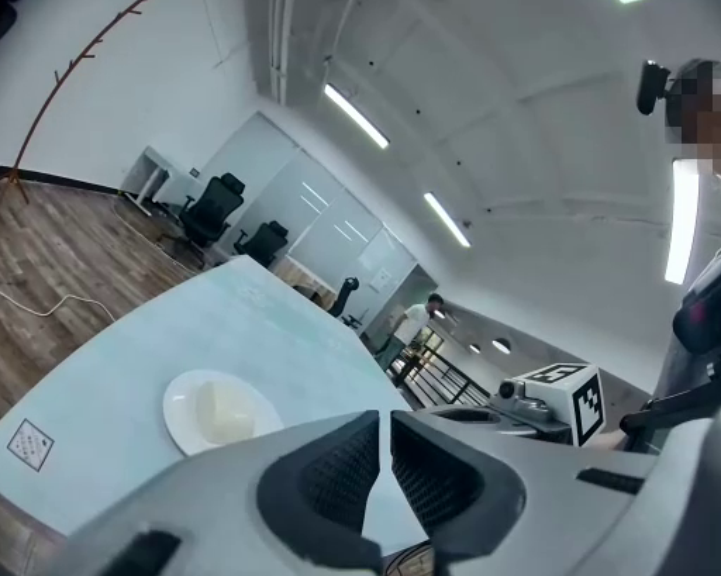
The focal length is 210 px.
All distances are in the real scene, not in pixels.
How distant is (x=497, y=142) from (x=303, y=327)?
330.4 centimetres

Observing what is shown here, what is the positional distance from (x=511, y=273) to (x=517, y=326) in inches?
46.60

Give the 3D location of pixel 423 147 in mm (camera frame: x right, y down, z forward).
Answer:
(982, -2367, 3134)

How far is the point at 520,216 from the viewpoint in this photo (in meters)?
2.90

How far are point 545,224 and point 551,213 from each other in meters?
0.33

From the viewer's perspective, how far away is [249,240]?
10.051 ft

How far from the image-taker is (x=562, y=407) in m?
0.11

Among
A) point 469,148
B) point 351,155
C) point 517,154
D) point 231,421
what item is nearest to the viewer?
point 231,421

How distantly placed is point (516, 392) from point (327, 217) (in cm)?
392.3

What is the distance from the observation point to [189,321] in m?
0.31

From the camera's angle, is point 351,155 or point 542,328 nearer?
point 542,328

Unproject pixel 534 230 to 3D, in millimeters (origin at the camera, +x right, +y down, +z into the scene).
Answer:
(2920, -1062, 2910)

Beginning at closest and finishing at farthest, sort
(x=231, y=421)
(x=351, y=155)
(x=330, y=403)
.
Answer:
(x=231, y=421)
(x=330, y=403)
(x=351, y=155)

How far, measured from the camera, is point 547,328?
8.850 ft

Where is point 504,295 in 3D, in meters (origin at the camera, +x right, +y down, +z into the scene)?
(2.810, 0.092, 3.604)

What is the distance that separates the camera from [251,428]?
0.20 metres

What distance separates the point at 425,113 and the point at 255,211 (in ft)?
10.08

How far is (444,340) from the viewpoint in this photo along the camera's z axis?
5190mm

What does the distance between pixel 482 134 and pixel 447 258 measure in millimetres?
2727

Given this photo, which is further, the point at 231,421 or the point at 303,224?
the point at 303,224

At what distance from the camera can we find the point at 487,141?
7.726 ft

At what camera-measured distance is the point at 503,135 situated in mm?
2108

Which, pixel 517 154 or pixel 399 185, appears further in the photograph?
pixel 399 185
